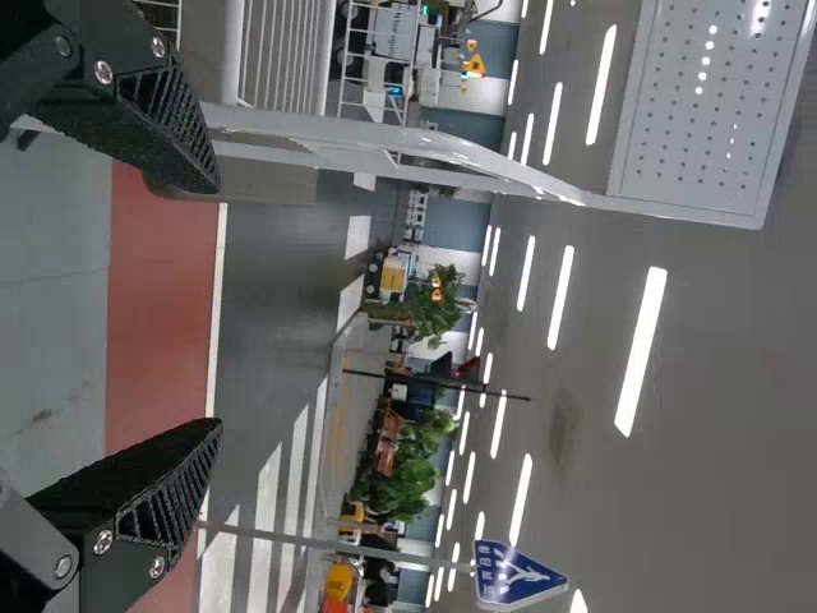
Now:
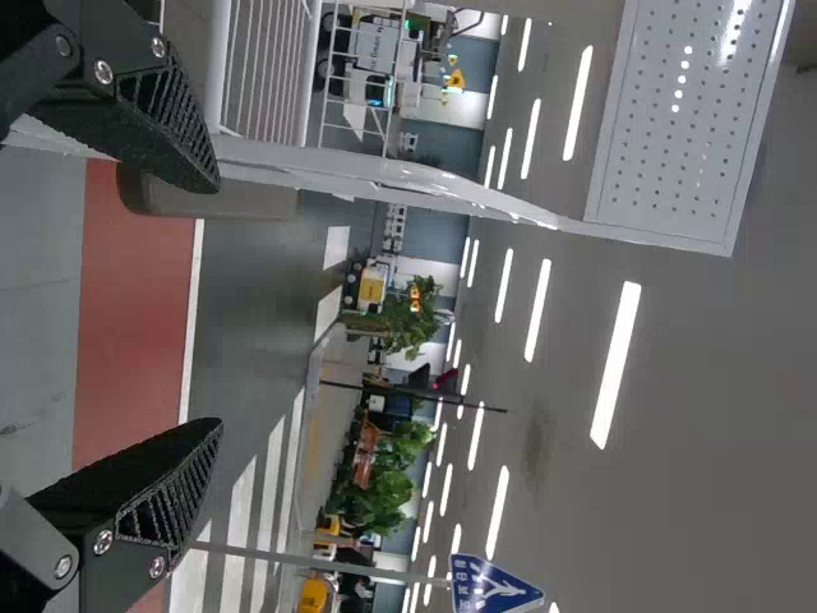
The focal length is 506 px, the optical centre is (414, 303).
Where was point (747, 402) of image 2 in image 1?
[778, 388]
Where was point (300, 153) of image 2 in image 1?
[319, 122]
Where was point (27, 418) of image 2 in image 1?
[62, 403]
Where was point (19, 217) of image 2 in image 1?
[50, 208]
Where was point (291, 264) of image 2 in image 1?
[313, 254]
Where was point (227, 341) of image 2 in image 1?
[252, 330]
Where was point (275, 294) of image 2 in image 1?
[297, 283]
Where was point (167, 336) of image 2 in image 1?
[193, 325]
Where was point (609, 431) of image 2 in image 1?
[634, 419]
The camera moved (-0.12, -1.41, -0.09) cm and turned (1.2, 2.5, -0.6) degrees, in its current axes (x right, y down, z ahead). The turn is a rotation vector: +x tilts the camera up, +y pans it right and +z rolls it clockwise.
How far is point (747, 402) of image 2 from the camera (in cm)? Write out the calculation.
Match in image 1: (778, 388)
Lens distortion: small
With the camera's turn undone = (778, 388) rotated by (-1.2, -2.5, 0.6) degrees = (746, 400)
Shift in y = 400 − 402 = -2 px, too small to triangulate
Depth by eye ≈ 231.9 cm
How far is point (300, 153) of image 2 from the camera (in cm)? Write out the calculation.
Match in image 1: (319, 122)
Lens distortion: small
With the camera's turn undone = (319, 122) rotated by (-1.2, -2.5, 0.6) degrees = (299, 131)
Shift in y = 131 − 153 = -22 px
Pixels from centre = 131 − 303 = -172 px
Depth = (focal length × move down − pixels from centre × move ahead) ÷ shift = (506 × (-1.41) − (-172) × (-0.09)) ÷ (-22) = (-713.46 − 15.48) ÷ (-22) = -728.94 ÷ (-22) = 33.1 cm
